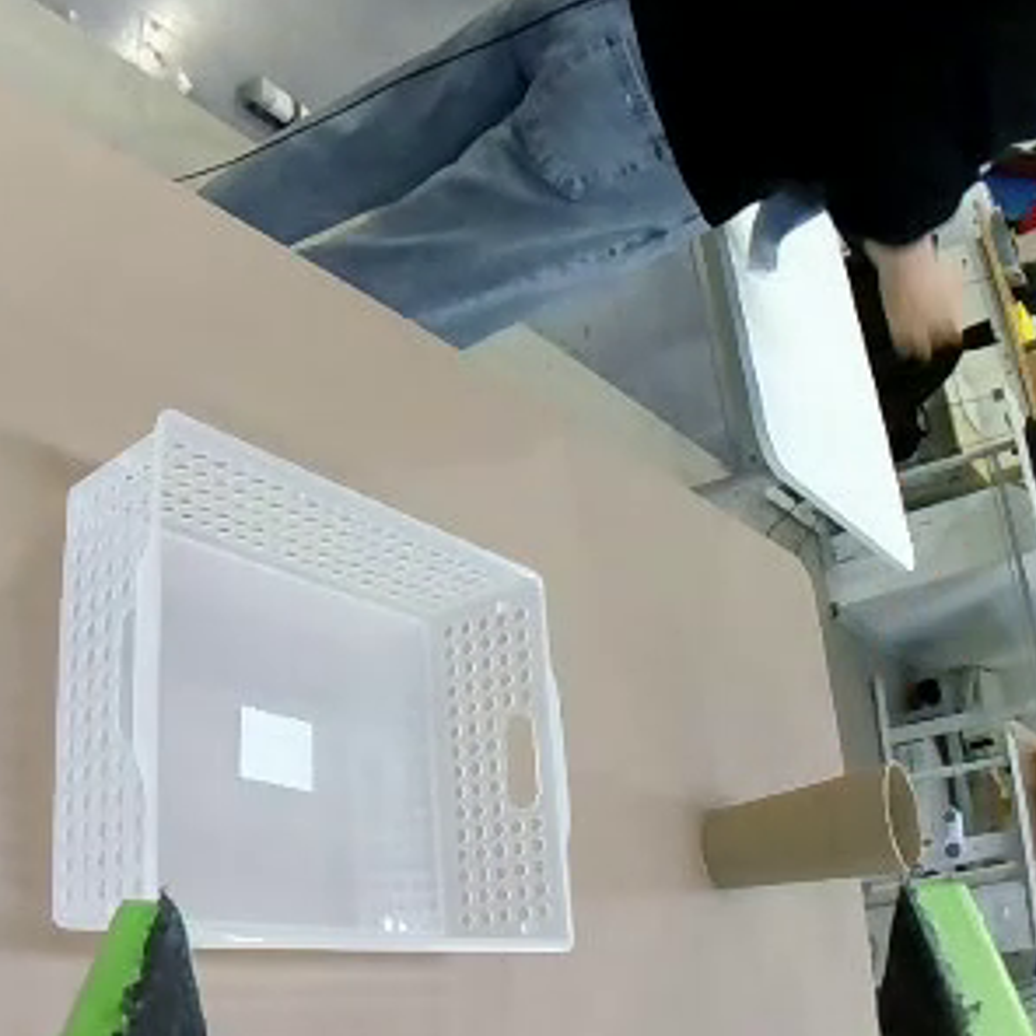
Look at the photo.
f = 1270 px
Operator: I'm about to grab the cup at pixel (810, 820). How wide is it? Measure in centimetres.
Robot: Just about 7.3 centimeters.
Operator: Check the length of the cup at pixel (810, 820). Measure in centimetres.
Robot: It's about 17.1 centimeters long.
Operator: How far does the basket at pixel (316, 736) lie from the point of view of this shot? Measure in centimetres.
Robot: I'd estimate 63.0 centimeters.
